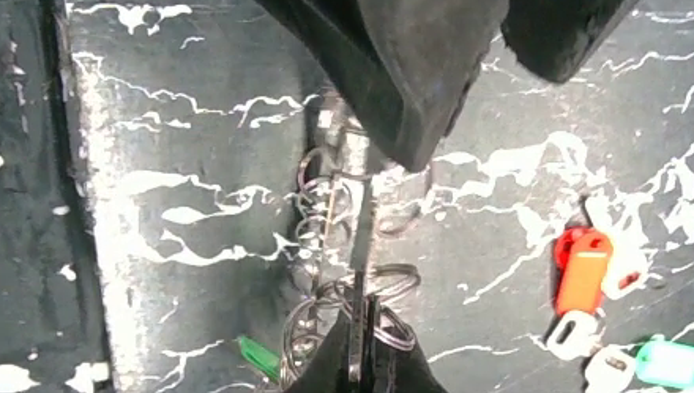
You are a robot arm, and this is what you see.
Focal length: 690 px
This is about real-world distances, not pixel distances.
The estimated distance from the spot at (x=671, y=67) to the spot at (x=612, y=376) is 15 centimetres.
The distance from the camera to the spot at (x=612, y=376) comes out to 33 centimetres.
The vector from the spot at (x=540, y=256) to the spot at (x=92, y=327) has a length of 20 centimetres.
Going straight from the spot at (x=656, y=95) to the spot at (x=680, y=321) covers 12 centimetres.
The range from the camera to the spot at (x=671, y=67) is 31 centimetres.
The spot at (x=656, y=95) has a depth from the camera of 31 centimetres.
